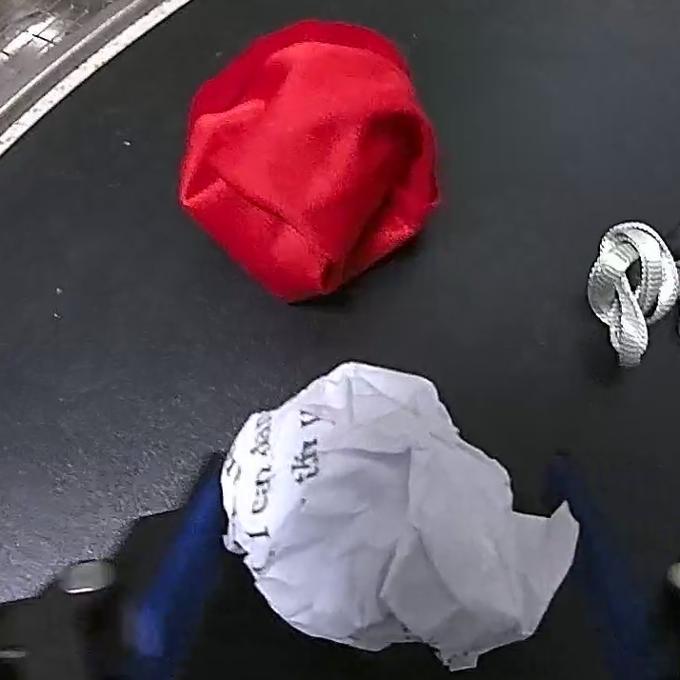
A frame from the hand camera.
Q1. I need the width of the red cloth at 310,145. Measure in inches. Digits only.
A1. 2.3

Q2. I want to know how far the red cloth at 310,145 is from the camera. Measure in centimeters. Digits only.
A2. 11.9

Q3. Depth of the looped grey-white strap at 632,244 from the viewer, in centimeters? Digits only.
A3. 14.2

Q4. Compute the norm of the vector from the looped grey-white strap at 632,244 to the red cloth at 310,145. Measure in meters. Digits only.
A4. 0.085

